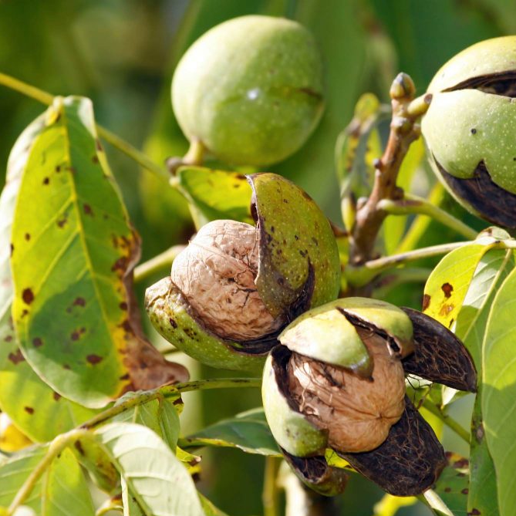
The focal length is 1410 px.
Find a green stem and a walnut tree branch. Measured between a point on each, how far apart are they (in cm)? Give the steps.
Green stem: at (493, 243), depth ≈ 40.3 cm
Walnut tree branch: at (389, 166), depth ≈ 43.5 cm
Gap in the image plane ≈ 3.8 cm
Depth gap = 43.5 - 40.3 = 3.2 cm
Distance = √(gap in the image plane² + depth gap²) = √(3.8² + 3.2²) = 5.0 cm
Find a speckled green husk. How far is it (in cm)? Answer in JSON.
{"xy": [506, 119], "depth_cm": 40.3}
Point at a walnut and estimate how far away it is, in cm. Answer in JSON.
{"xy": [351, 396], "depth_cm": 37.1}
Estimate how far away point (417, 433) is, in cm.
39.2
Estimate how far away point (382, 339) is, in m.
0.376
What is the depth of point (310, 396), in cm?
37.3
